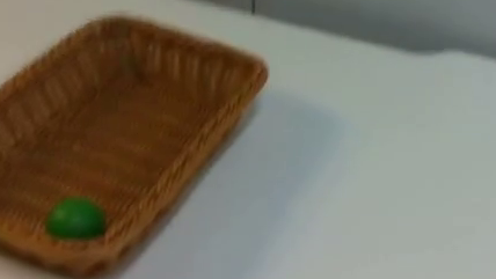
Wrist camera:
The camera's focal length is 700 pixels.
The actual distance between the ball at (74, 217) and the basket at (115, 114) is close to 18 cm.
